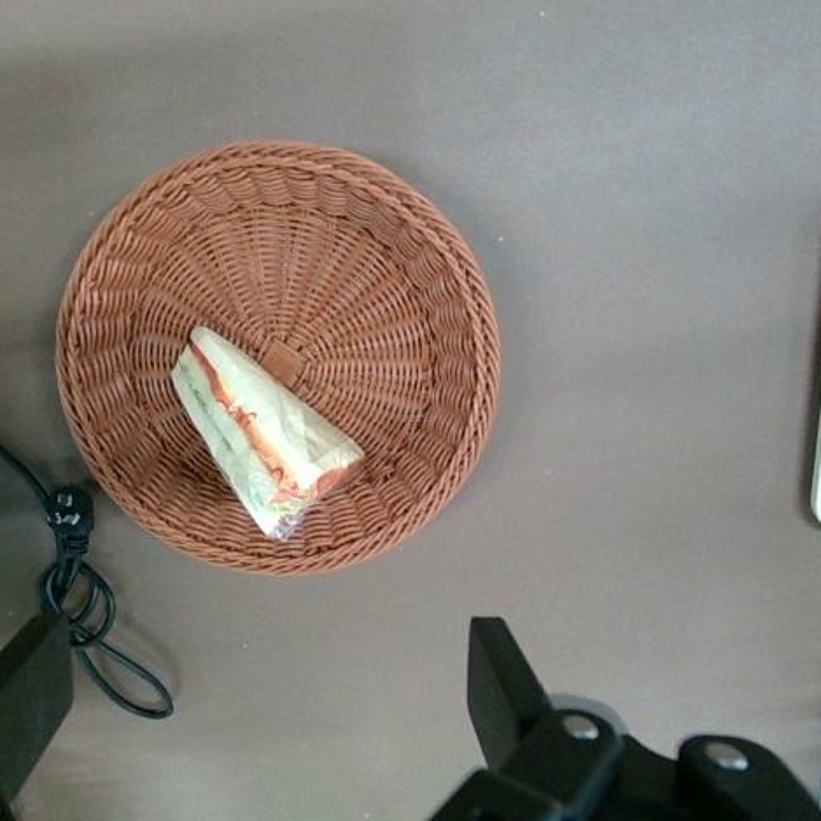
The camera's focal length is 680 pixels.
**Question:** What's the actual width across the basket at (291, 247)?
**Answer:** 29.1 cm

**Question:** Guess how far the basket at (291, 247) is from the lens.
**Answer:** 46.6 cm

